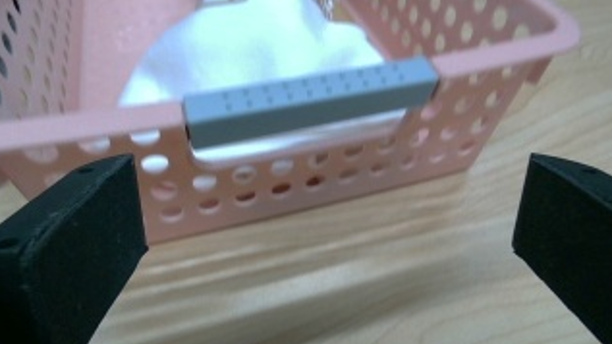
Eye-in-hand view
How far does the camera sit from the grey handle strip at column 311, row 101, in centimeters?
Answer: 12.2 centimeters.
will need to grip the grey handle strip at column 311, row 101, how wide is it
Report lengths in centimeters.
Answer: That'd be about 1.4 centimeters.
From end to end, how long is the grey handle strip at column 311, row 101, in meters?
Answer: It comes to about 0.078 meters.
